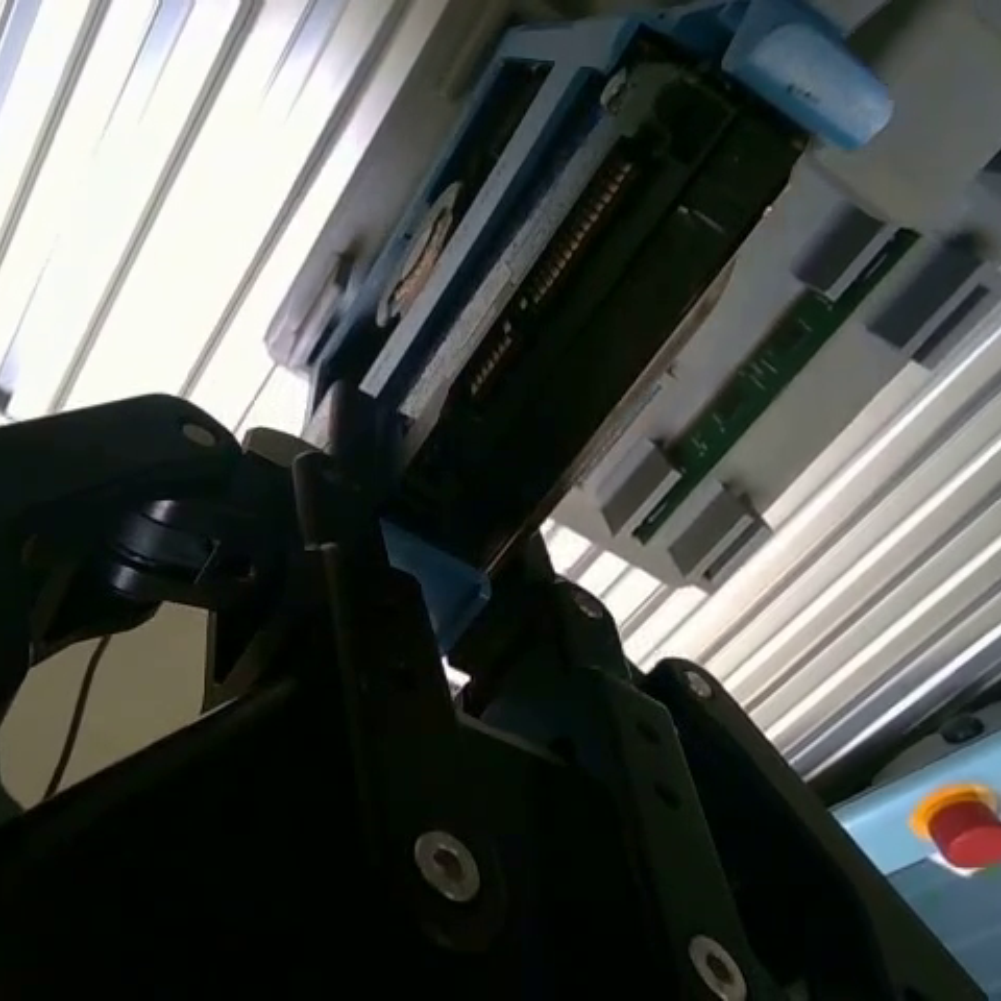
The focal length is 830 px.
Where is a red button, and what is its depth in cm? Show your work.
Position in the image: (974, 839)
Edge pixels: (946, 859), (993, 812)
Size in the image = √((993 − 946)² + (859 − 812)²) = 66 px
True size ≈ 2.9 cm
Distance from the camera = focal length × true size ÷ size in the image = 830 × 2.9 ÷ 66 = 36.5 cm
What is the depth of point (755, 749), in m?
0.104
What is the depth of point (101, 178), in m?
0.278
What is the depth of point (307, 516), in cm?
10.7
